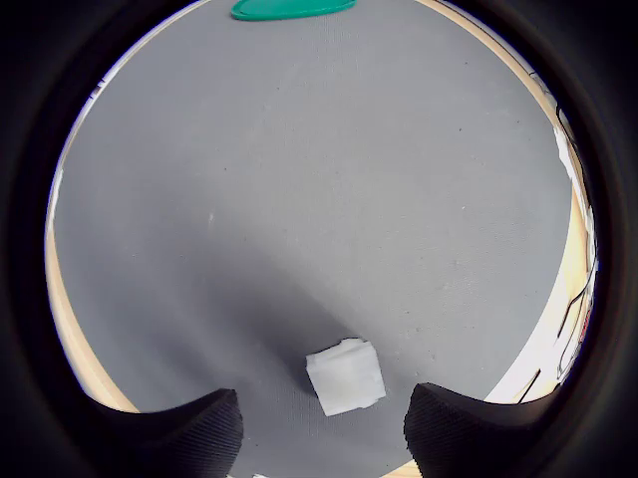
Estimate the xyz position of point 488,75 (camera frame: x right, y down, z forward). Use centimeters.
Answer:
(10.8, -11.2, 9.8)

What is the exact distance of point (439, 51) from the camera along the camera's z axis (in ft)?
0.32

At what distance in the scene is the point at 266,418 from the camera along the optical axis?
0.10 metres

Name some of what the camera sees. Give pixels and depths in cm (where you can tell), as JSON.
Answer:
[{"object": "terminal", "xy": [345, 376], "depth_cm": 8.7}, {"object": "green lid", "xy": [292, 9]}]

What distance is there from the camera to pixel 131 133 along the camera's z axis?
0.09 m

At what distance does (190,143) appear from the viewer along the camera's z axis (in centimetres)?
9.3

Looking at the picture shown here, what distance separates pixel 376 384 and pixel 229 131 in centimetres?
10.8

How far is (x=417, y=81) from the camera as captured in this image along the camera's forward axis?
0.315 feet

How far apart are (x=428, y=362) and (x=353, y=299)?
4.4 cm

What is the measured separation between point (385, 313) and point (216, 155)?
0.08 m

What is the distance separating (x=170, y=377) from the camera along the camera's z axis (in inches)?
3.72

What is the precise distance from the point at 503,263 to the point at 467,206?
3.4cm

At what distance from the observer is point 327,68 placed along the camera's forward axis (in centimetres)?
9.4

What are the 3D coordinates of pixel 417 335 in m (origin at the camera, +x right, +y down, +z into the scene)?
(0.036, 0.034, 0.097)

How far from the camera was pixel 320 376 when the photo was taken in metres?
0.09
